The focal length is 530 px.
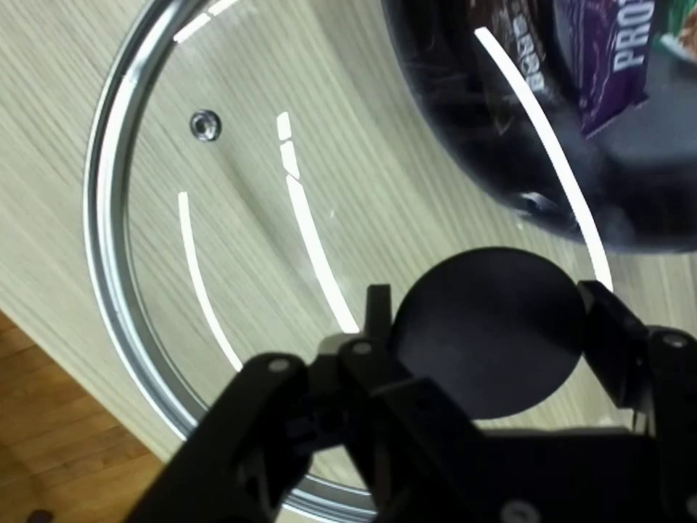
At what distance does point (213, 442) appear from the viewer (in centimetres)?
9.6

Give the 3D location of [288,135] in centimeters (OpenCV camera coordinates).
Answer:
(-3.2, -6.8, 29.1)

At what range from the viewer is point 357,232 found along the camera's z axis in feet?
1.049

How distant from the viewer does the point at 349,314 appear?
13.73 inches

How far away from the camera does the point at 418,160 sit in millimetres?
294

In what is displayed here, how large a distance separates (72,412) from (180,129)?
1427 millimetres

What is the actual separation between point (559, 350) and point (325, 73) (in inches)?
7.50

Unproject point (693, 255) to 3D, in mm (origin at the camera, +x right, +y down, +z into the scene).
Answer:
(216, -4, 319)

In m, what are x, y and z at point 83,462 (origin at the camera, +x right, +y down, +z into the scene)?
(-0.749, 0.571, 1.571)

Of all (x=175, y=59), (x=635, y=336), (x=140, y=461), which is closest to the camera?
(x=635, y=336)

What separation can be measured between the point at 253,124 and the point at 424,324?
0.187 metres

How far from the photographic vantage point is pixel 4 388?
4.745 ft

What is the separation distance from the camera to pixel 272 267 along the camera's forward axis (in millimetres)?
334

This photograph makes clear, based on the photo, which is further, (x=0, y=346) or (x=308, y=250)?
(x=0, y=346)

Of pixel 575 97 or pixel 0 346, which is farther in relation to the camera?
pixel 0 346

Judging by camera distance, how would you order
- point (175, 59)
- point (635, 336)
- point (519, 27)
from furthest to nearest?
point (175, 59) → point (519, 27) → point (635, 336)

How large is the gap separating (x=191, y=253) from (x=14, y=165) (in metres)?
0.103

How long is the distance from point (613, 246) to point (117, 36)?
0.268 m

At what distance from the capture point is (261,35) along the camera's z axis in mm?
265

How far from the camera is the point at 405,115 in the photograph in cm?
28.1

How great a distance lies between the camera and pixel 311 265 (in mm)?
332

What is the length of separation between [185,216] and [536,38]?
0.697 feet

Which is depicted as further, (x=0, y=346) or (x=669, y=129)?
(x=0, y=346)
